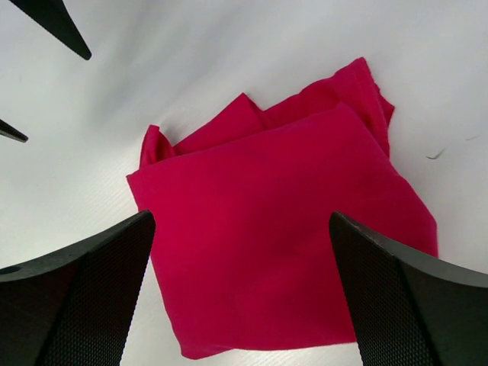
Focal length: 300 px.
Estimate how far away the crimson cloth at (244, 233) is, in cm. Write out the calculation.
Real size: about 21.9 cm
Opposite edges: (152, 262), (407, 184)
Size in pixels = sqrt((407 - 152)^2 + (262 - 184)^2) = 267 px
Depth = focal length * real size / size in pixels = 300 * 21.9 / 267 = 24.6 cm
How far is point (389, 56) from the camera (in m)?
0.265
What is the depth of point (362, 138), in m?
0.232
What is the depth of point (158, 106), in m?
0.315
